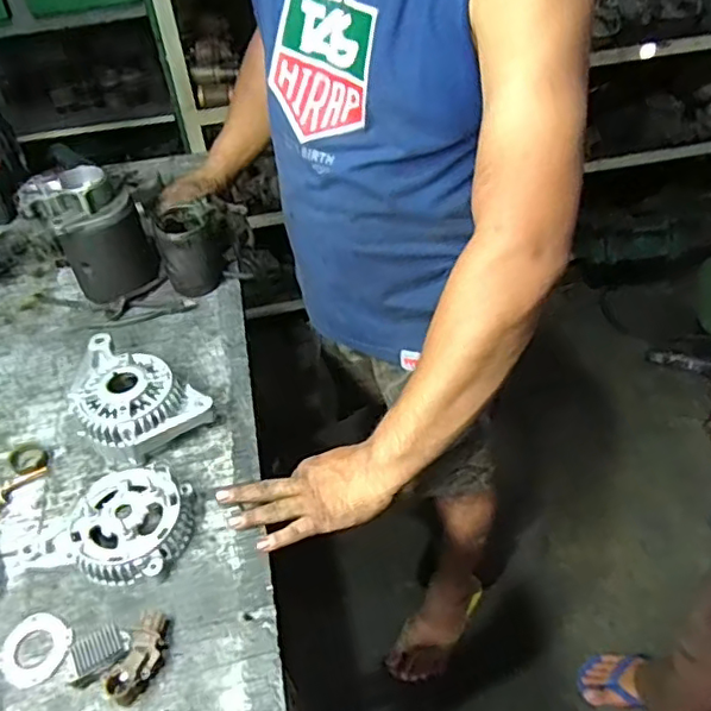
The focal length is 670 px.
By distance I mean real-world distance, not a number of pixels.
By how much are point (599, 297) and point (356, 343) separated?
1473 mm

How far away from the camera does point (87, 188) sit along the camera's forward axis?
0.894 meters

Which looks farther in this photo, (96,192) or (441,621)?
(441,621)

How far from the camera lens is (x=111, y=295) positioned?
956 mm

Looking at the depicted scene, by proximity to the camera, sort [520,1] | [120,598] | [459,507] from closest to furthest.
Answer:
[520,1], [120,598], [459,507]

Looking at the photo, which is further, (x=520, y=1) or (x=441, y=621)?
(x=441, y=621)

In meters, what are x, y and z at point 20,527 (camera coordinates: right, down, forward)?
(-0.357, 0.183, 0.713)

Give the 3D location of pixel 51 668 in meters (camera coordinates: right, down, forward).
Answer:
(-0.278, 0.286, 0.611)

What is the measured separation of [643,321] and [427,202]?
1624 mm

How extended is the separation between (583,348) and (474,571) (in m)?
0.844

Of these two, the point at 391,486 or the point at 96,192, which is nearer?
the point at 391,486

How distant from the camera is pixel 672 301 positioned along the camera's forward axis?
2.174m

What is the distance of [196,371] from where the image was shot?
0.874 meters

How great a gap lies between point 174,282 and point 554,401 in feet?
4.366

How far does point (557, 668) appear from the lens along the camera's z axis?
1.393 metres

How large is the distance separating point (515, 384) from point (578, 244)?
481 mm

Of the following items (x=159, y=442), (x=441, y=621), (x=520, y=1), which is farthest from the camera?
(x=441, y=621)

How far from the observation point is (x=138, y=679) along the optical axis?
582mm

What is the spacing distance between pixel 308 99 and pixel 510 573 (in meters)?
1.197

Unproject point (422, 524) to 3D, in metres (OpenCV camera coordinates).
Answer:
(0.159, 0.401, 1.583)

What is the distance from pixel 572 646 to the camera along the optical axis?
1423 millimetres

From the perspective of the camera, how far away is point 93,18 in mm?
1716

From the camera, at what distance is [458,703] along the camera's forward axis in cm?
135.4
